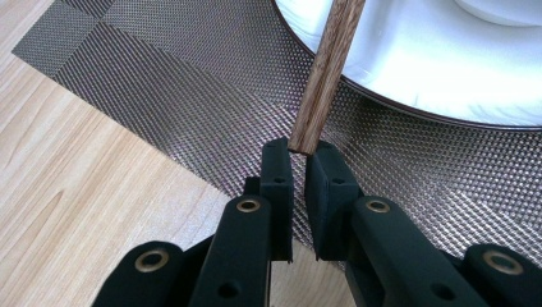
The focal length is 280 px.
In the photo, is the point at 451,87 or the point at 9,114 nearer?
the point at 451,87

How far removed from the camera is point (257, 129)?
136 mm

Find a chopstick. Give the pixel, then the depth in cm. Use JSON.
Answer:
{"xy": [326, 70], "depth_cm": 9.0}

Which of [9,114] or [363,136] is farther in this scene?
[9,114]

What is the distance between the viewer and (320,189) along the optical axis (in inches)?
3.26

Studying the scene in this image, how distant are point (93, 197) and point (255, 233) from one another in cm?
12.1

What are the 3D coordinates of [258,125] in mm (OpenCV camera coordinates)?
(-6, -14, 136)

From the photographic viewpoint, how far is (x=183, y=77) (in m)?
0.155

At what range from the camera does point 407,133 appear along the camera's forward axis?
0.393ft

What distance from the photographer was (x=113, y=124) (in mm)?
157

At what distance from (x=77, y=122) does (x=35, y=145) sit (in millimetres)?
30

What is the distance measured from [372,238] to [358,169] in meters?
0.062

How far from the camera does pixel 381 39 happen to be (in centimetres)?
12.9

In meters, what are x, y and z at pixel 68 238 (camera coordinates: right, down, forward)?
(-0.104, 0.043, 0.141)

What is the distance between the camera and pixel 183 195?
0.440 feet

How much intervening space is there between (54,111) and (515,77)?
238 millimetres

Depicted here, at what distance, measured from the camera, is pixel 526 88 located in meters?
0.106

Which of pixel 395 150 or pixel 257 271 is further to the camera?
pixel 395 150
